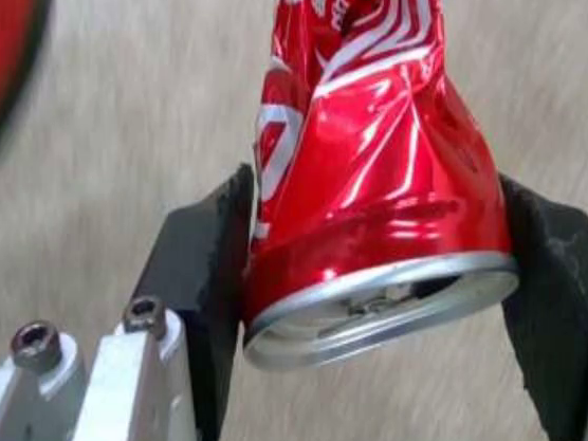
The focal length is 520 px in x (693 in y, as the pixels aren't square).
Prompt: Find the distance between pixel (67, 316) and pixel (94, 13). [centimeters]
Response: 23.9 cm

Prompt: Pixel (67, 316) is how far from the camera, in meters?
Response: 0.370 m

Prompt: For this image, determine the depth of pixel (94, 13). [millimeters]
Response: 499 mm

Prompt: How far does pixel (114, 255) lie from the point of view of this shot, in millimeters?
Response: 393 mm

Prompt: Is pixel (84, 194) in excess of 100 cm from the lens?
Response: no

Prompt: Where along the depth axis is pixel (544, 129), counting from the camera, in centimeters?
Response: 48.7 cm

